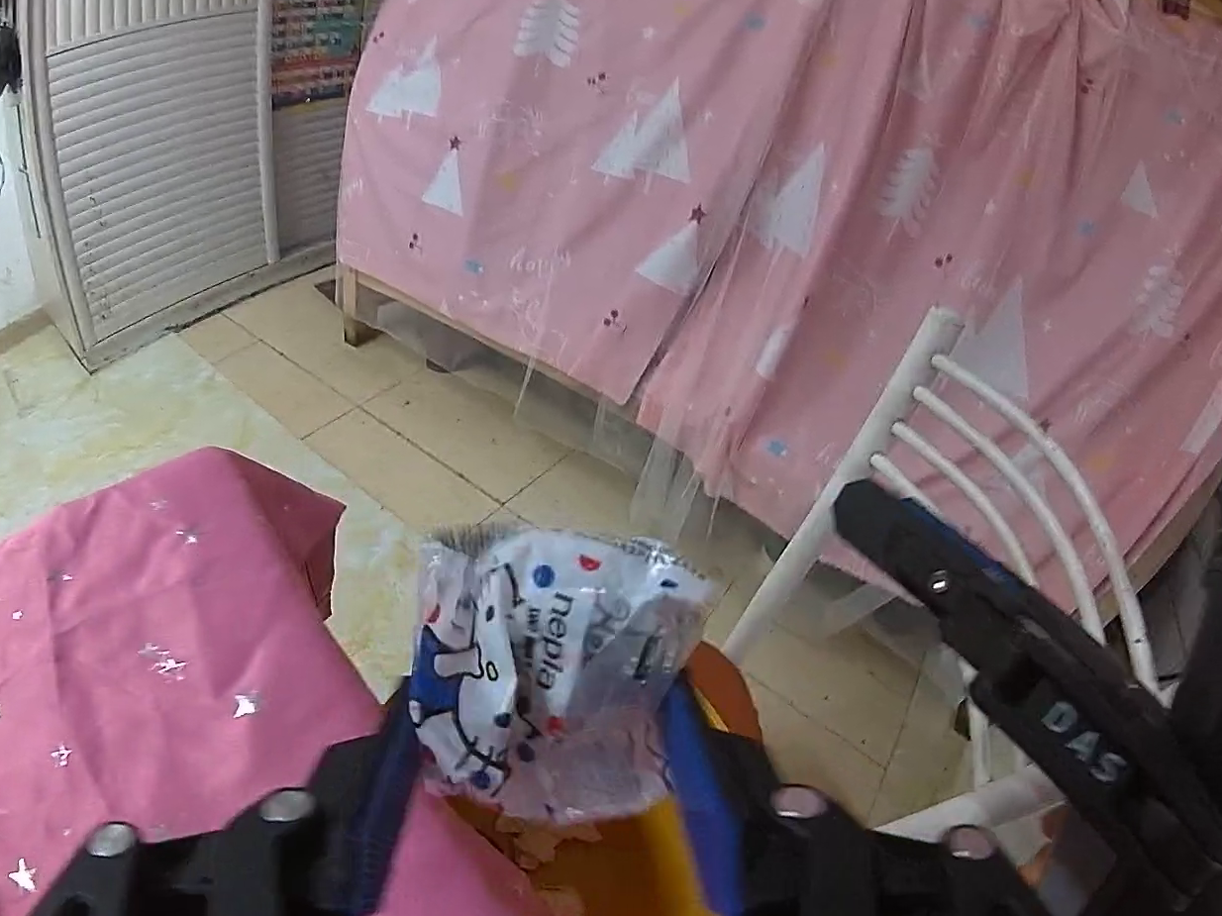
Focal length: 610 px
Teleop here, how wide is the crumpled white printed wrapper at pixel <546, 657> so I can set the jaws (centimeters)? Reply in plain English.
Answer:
In reality, the crumpled white printed wrapper at pixel <546, 657> is 4.6cm wide.
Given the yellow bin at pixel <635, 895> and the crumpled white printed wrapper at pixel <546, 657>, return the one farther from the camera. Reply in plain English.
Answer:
Comparing the crumpled white printed wrapper at pixel <546, 657> and the yellow bin at pixel <635, 895>, the more distant object is the yellow bin.
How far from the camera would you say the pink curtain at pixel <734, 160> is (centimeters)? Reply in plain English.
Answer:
Seen from the camera, the pink curtain at pixel <734, 160> lies at a depth of 88.3cm.
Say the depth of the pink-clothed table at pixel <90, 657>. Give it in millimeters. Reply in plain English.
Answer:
Measured from the camera, the pink-clothed table at pixel <90, 657> is 207mm away.
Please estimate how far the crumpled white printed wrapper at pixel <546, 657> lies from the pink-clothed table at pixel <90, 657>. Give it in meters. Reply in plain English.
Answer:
The direct distance between the crumpled white printed wrapper at pixel <546, 657> and the pink-clothed table at pixel <90, 657> works out to 0.219m.
